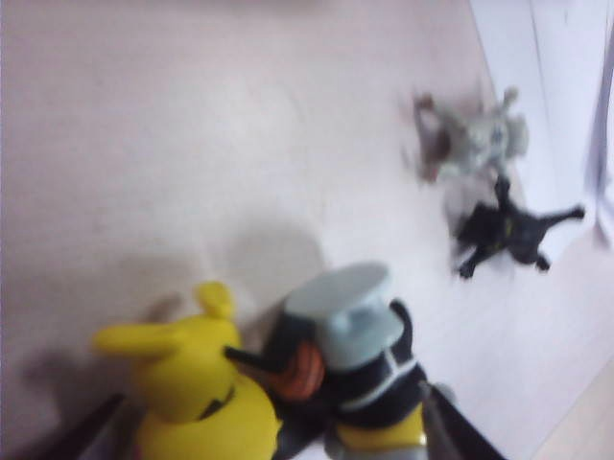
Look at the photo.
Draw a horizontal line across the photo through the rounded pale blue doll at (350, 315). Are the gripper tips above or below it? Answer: below
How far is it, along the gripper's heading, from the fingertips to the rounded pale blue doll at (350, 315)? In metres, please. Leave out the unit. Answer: 0.027
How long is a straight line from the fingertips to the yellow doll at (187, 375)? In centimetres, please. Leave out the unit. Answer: 2.2
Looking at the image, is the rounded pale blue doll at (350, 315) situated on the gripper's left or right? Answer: right
